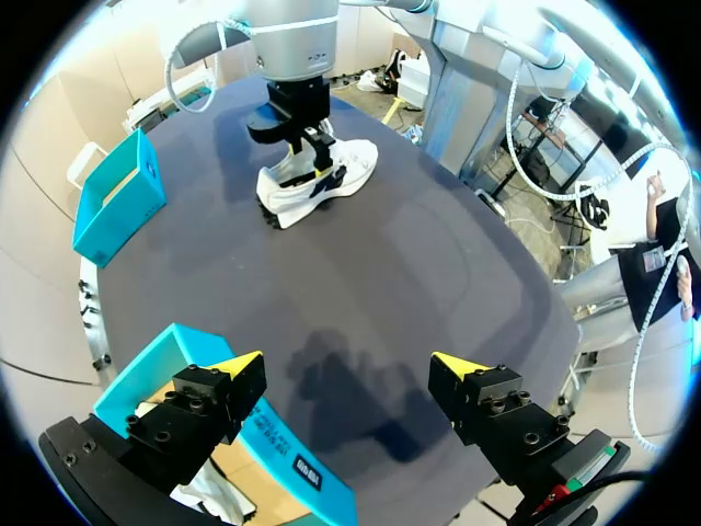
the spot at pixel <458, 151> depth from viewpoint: 76.9 centimeters.
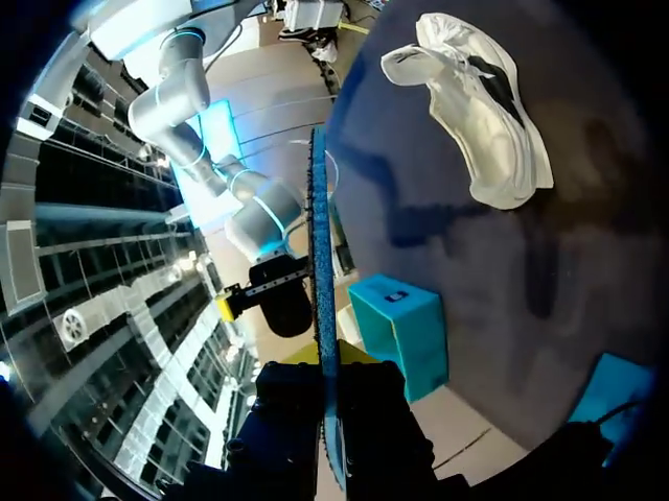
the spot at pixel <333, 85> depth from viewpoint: 198.3 centimeters.
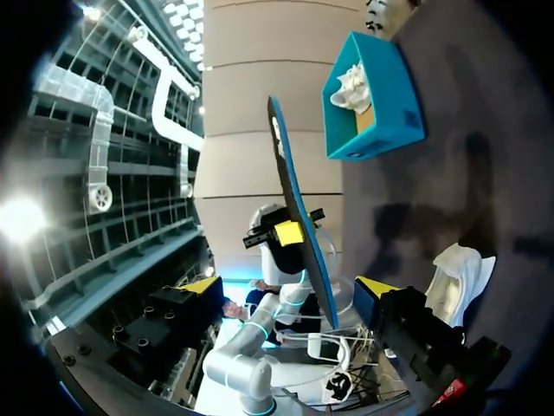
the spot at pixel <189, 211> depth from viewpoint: 675.4 centimeters.
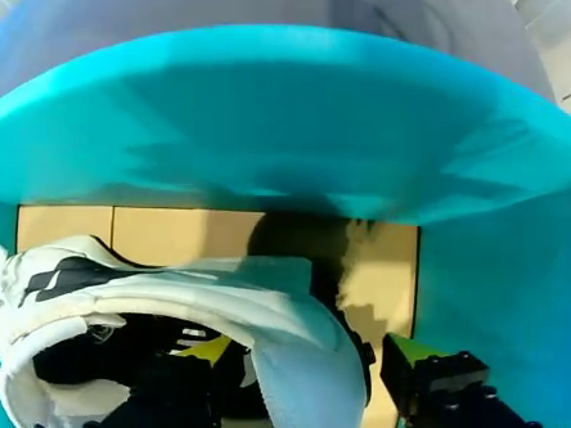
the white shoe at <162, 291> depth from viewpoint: 8.0 centimeters.
